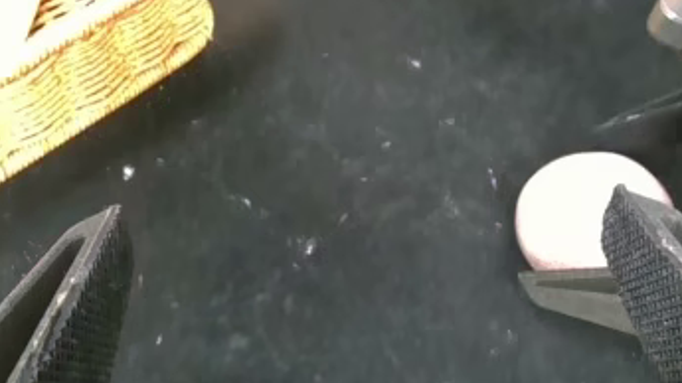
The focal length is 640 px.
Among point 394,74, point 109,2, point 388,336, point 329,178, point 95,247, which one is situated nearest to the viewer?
point 95,247

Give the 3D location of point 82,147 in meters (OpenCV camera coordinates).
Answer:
(-0.123, -0.021, 0.300)

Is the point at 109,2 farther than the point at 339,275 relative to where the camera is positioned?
No

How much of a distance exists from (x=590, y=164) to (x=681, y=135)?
45 millimetres

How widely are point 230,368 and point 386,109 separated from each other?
0.499 feet

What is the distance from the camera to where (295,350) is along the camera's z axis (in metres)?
0.276

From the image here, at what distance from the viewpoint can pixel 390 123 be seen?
13.03 inches

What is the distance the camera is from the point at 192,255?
0.941 ft

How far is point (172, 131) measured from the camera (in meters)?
0.311

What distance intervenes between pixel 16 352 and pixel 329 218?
0.228 meters

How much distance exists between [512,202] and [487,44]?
94 millimetres

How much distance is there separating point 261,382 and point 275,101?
0.139 meters

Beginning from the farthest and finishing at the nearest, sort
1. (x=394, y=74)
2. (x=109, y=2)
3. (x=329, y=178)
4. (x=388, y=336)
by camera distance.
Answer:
(x=394, y=74), (x=329, y=178), (x=388, y=336), (x=109, y=2)

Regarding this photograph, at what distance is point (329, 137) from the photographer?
32.2cm

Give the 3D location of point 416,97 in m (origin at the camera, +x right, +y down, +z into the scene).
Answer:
(0.039, -0.048, 0.340)

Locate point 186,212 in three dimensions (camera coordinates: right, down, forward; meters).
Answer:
(-0.072, 0.010, 0.295)

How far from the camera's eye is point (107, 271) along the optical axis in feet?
0.331

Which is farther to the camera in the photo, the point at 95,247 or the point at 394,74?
the point at 394,74

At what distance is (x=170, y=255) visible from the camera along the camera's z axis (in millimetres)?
285

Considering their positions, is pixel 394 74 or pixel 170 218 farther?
pixel 394 74

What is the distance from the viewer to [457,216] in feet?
1.035

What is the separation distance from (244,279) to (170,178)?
0.198 feet

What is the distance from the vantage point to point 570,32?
37.3 centimetres
